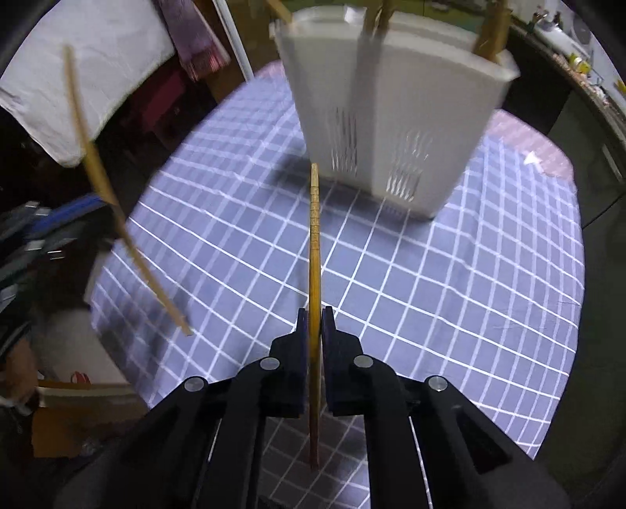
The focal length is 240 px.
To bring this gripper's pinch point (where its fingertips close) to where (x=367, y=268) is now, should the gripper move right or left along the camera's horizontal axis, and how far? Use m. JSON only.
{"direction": "right", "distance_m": 0.047}

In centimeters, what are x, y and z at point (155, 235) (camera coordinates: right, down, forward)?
(-19.6, -3.0, 25.7)

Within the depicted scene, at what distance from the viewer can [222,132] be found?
303 mm

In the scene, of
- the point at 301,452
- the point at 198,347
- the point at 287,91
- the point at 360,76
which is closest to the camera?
the point at 360,76

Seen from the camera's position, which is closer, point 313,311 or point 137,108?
point 313,311

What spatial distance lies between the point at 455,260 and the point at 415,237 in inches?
1.71

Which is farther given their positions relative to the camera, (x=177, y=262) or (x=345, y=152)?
(x=177, y=262)

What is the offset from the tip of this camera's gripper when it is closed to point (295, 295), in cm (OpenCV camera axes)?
(-1.4, -0.6, 7.5)

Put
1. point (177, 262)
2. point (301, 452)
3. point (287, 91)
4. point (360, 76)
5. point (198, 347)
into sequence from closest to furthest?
1. point (360, 76)
2. point (301, 452)
3. point (198, 347)
4. point (177, 262)
5. point (287, 91)

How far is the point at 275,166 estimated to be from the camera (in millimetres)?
258

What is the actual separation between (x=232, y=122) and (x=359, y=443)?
16.53 inches

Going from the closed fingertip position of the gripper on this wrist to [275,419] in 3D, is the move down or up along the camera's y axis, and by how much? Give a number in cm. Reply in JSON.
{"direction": "down", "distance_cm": 9.9}

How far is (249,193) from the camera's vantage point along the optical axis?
0.25 m

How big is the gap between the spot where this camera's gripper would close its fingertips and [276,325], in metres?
0.08

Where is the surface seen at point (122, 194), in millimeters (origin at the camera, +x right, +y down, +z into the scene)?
(-1408, -482, 1344)

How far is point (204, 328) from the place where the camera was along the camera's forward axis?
0.21 meters

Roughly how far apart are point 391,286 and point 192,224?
0.22 metres

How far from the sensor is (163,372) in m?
0.20

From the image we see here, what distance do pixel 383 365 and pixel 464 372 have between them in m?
0.14

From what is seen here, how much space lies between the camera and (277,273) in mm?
214

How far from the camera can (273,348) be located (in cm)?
9.1

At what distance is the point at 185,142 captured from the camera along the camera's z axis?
1.032 feet

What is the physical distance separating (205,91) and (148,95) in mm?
380

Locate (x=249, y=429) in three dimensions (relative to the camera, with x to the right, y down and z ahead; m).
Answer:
(-0.016, 0.046, 0.052)

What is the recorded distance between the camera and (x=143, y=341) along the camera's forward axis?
0.690 ft

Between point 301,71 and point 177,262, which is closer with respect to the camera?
point 301,71

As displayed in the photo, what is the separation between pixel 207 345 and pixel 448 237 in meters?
0.24
